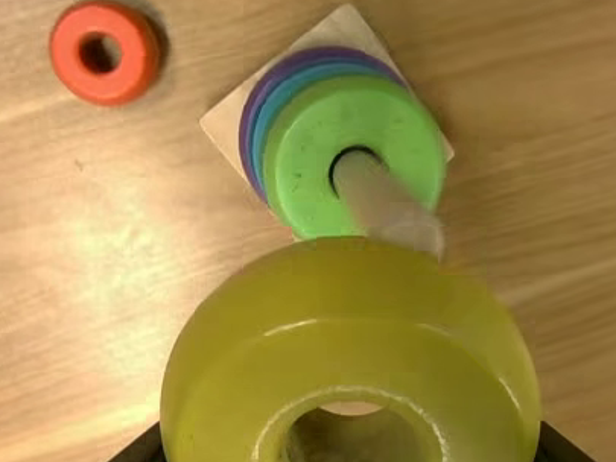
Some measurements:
Is the surface at x=441, y=301 out past 4.4 cm from the camera?
Yep.
what is distance between the surface at x=600, y=291 and the surface at x=467, y=195
(in cm) Number only.
9.6
Is it more than 50 cm from the camera to the surface at x=600, y=291?
Nope.
Which of these is closer to the viewer: the surface at x=139, y=272 or the surface at x=263, y=146?
surface at x=263, y=146
